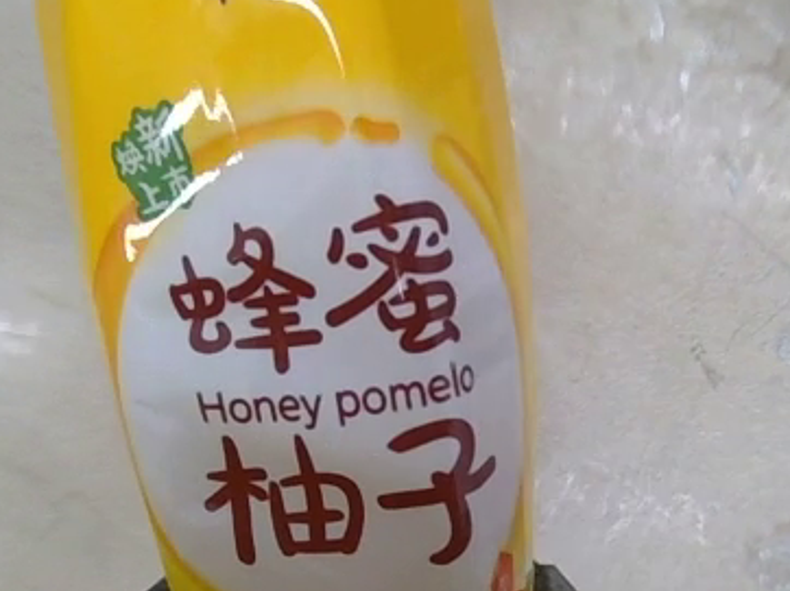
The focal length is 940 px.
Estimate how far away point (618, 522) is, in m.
0.247
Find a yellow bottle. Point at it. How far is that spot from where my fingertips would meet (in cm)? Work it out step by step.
Where the fingertips would meet: pixel (374, 581), depth ≈ 14.8 cm
Yellow bottle: pixel (271, 57), depth ≈ 8.9 cm
Forward = object depth - fingertip depth = 8.9 - 14.8 = -5.9 cm
Right of the fingertips ≈ -0.7 cm
Down from the fingertips ≈ -5.9 cm
Distance = √(forward² + right² + down²) = √((-5.9)² + (-0.7)² + (-5.9)²) = 8.4 cm
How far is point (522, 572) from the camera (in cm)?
11.2
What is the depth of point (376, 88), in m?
0.090
